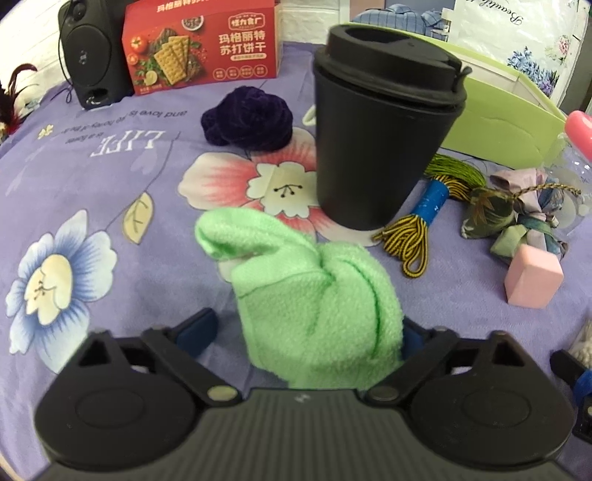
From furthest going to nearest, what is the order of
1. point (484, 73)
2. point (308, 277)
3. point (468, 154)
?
point (484, 73)
point (468, 154)
point (308, 277)

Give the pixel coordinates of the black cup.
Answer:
(377, 126)

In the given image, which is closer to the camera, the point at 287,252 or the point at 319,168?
the point at 287,252

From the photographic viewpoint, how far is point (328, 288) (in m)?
0.12

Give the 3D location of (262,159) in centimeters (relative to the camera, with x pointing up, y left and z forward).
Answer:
(7.3, 3.6, 22.4)

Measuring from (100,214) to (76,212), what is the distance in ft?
0.12

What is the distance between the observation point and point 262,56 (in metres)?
0.30

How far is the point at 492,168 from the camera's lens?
9.58 inches

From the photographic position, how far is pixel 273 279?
0.12m

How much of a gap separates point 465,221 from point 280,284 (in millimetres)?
155

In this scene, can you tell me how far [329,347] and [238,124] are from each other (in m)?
0.18

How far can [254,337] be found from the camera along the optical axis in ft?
0.40

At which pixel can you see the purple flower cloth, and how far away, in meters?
(92, 167), 0.222 meters

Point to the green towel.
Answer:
[314, 289]

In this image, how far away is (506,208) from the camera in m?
0.15

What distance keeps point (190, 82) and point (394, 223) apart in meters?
0.35

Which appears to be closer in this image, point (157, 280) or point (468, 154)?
point (157, 280)

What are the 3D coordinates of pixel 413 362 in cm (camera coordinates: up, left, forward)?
(-3.4, -3.2, 7.2)

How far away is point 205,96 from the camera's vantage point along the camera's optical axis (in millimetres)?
304

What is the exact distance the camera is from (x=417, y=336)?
0.10m
